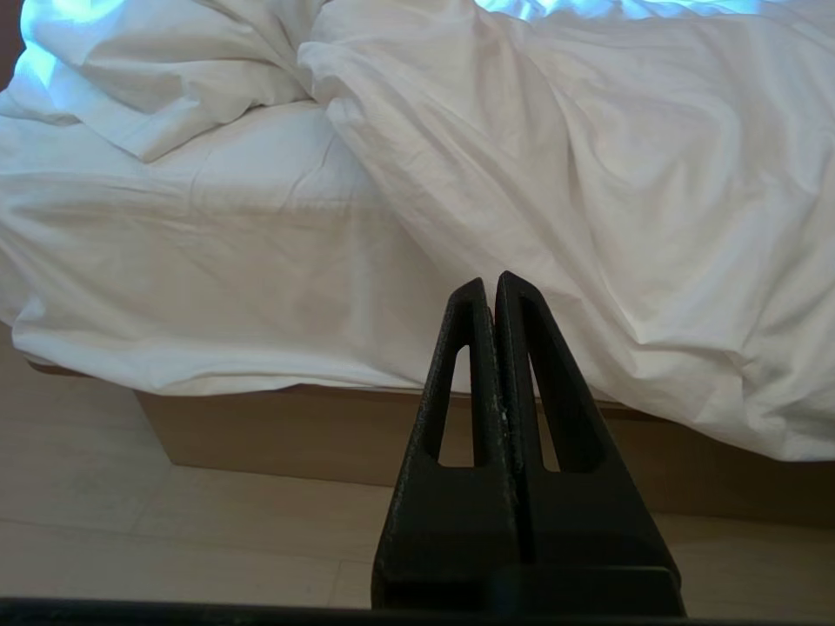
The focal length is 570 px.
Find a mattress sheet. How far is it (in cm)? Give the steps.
Location: (215, 270)
Opposite edges: (173, 393), (174, 150)
Span in the image = √((174 − 173)² + (393 − 150)²) = 243 px
Real span ≈ 27.8 cm
Distance = focal length × real span / span in the image = 570 × 27.8 / 243 = 65.2 cm
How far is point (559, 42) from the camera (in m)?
0.581
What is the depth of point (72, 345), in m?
0.690
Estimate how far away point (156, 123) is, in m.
0.586
